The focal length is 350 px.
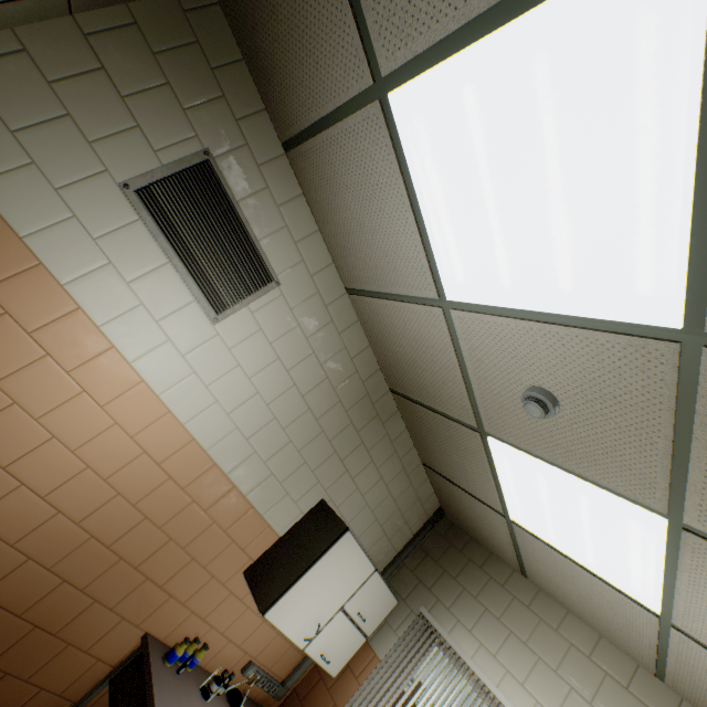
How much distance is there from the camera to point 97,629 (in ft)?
7.30

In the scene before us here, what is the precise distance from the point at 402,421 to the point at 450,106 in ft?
8.59

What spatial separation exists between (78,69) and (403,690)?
92.9ft

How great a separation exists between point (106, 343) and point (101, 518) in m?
1.06

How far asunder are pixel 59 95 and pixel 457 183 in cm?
185

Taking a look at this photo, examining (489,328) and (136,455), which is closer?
(489,328)

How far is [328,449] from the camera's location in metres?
2.95

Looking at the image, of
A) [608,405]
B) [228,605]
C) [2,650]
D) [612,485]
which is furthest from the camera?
[228,605]

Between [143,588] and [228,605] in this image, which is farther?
[228,605]

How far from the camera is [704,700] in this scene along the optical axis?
222cm

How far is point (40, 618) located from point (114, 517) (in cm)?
65

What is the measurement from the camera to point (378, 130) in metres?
1.55

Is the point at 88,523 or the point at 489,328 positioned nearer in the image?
the point at 489,328

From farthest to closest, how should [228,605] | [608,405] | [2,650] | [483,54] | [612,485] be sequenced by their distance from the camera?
[228,605]
[2,650]
[612,485]
[608,405]
[483,54]

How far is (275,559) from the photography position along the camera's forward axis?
2711 millimetres

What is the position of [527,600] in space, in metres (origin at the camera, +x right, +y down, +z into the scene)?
(1.57, 2.23, 3.19)

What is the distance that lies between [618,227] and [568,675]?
3.40m

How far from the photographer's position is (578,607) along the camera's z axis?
9.22ft

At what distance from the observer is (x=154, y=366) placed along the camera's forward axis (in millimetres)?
2080

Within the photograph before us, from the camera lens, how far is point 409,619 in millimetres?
3424

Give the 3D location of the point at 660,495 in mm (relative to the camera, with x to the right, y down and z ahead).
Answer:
(1337, 619, 1542)

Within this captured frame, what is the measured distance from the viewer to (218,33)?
191 centimetres

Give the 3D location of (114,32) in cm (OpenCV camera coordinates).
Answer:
(-114, -152, 168)
